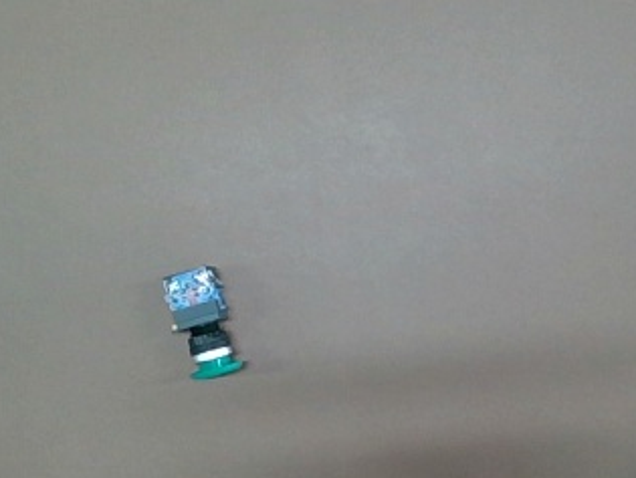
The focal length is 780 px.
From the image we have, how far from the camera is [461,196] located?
577mm

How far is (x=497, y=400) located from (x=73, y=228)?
1.125ft

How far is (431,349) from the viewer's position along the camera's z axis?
1.899ft

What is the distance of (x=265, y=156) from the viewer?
0.59m

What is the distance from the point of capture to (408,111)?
58.0 cm

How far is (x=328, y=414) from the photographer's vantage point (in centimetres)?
58.5

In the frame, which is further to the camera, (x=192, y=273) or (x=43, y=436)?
(x=43, y=436)

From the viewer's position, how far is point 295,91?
587mm

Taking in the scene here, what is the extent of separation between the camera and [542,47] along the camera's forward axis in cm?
57.2

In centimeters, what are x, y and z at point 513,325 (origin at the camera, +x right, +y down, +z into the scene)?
(14.7, 6.5, 57.4)

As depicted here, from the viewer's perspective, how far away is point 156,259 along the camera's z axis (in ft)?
1.95

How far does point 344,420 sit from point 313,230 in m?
0.14

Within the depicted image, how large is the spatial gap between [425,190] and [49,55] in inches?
11.48

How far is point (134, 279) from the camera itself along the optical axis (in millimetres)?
597

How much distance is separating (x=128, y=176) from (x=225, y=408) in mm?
187

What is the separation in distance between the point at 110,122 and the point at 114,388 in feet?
0.65

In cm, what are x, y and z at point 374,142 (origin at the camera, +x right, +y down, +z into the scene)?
(4.2, -7.0, 58.2)

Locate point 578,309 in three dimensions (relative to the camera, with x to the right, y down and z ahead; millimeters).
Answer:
(195, 53, 570)

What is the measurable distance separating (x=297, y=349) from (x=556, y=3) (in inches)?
12.43
